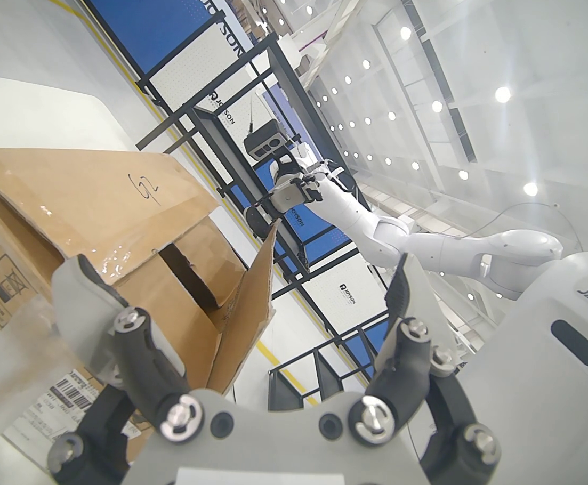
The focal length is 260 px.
Q: whats closer to the camera the surface at <531, 10> or the surface at <516, 314>
a. the surface at <516, 314> b. the surface at <531, 10>
A: a.
Q: whats closer to the camera the surface at <348, 308> or the surface at <439, 467>
a. the surface at <348, 308> b. the surface at <439, 467>
A: b.
Q: whats closer to the camera the surface at <368, 152> or the surface at <334, 316>
a. the surface at <368, 152> b. the surface at <334, 316>
A: b.
Q: what is distance of the surface at <388, 13> to the camera
a. 4.35 m b. 7.63 m c. 2.48 m d. 13.40 m
A: a.
Q: If you stretched a string from the surface at <516, 314> straight to the surface at <368, 152>, how long would it be?
a. 1.55 m b. 3.18 m c. 6.50 m d. 13.31 m
A: c.
